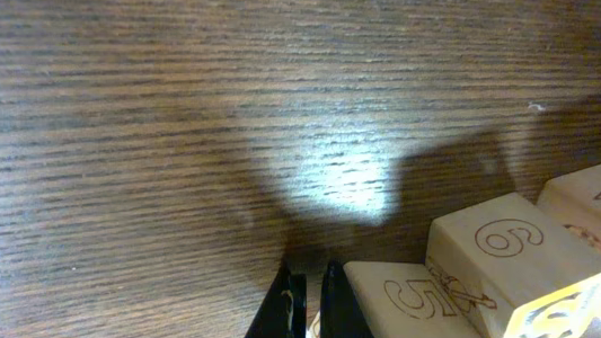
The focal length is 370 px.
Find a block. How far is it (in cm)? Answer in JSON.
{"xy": [526, 278], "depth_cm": 8.4}
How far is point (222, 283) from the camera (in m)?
0.091
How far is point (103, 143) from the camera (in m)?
0.065
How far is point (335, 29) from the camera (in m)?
0.068
